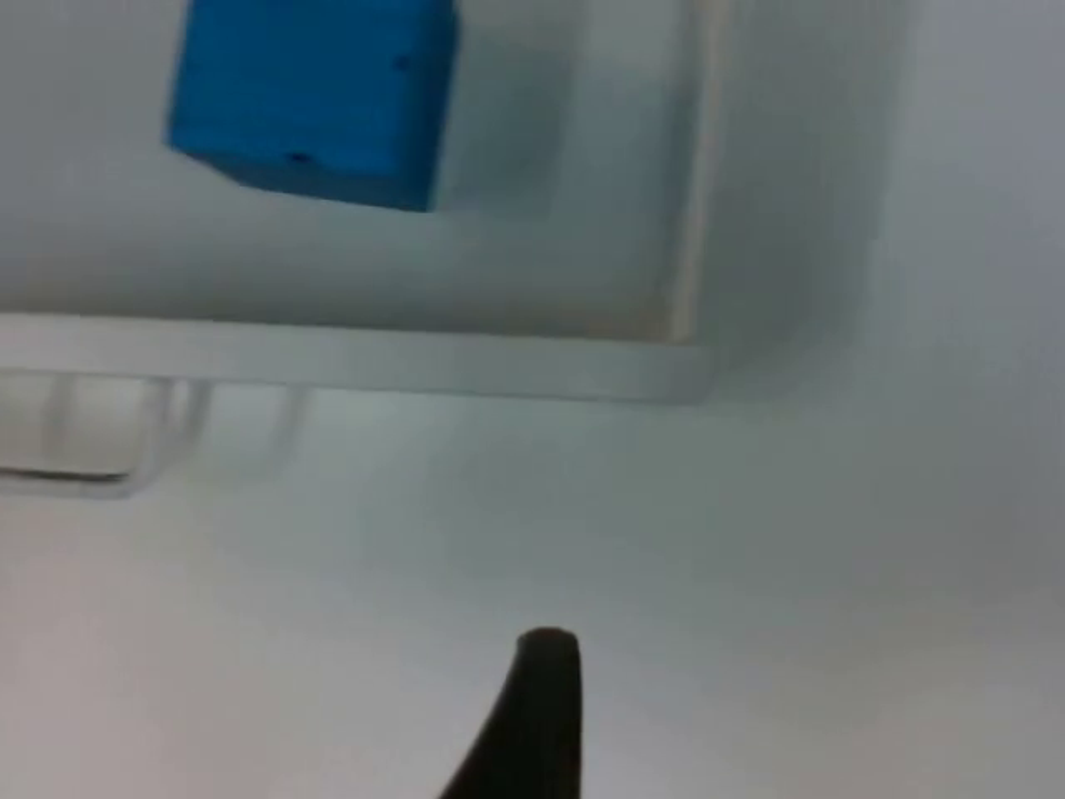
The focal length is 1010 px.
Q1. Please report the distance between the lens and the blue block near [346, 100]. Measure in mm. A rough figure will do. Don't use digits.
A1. Two hundred seventeen millimetres.

